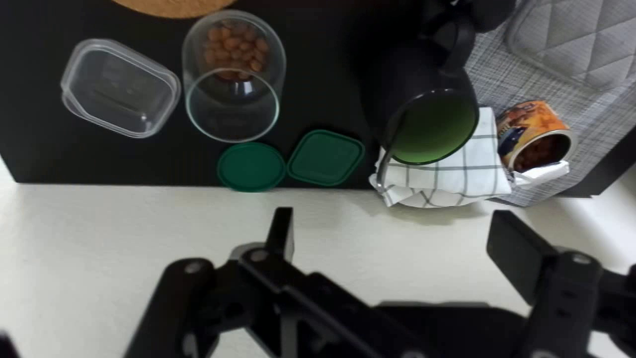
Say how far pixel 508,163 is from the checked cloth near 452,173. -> 71 millimetres
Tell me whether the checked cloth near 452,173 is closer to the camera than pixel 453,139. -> no
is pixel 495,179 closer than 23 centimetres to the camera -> no
